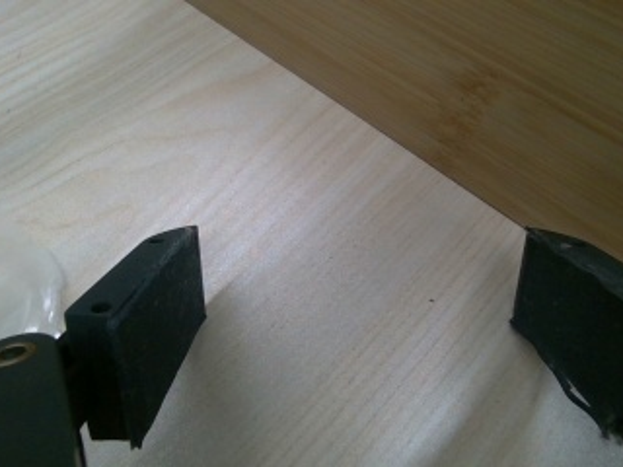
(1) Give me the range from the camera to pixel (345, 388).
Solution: 9.4 centimeters.
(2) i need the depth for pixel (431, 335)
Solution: 9.9 centimeters.
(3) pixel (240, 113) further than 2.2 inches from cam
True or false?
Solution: True.
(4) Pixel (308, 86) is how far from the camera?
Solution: 13.9 centimeters.
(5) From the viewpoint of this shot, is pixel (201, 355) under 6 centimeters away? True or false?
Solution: False.
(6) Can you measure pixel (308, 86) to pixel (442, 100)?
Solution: 5.2 centimeters.
